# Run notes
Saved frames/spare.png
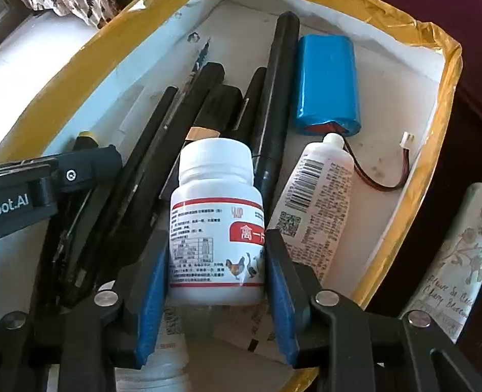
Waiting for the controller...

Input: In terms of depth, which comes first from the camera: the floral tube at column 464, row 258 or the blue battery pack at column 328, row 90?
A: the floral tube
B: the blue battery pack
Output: A
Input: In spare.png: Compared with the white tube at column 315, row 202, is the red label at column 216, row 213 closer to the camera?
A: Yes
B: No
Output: A
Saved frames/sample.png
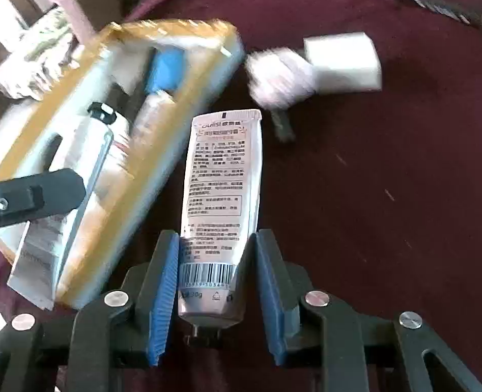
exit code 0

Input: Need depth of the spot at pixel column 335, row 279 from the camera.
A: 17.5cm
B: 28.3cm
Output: A
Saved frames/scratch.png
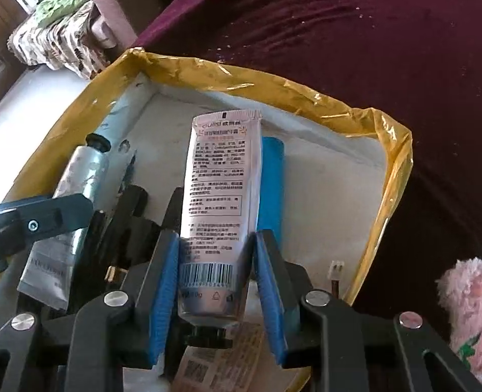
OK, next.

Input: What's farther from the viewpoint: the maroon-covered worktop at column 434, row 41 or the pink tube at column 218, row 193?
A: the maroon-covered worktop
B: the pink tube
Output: A
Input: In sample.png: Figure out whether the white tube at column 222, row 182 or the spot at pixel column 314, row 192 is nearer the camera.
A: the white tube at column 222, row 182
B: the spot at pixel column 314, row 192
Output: A
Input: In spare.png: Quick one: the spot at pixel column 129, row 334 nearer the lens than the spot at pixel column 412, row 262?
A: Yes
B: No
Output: A
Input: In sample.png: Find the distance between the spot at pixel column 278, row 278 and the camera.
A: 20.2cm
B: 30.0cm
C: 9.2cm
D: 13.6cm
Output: C
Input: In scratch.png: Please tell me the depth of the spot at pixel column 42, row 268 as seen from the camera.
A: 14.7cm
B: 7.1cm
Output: A
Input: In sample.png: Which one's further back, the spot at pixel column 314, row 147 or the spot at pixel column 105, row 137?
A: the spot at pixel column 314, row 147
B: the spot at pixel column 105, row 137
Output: A
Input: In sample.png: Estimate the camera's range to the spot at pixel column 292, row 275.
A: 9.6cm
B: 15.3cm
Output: A
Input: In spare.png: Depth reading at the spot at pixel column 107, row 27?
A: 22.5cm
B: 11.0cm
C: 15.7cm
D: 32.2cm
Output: C
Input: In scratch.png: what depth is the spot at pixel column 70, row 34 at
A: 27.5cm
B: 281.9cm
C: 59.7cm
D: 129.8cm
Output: D
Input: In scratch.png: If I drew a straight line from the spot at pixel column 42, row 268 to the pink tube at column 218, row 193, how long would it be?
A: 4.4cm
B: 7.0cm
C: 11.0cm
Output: C
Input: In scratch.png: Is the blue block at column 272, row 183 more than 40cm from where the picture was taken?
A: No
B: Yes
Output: A
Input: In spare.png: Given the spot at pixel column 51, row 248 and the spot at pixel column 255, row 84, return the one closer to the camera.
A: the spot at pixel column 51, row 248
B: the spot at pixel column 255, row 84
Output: A
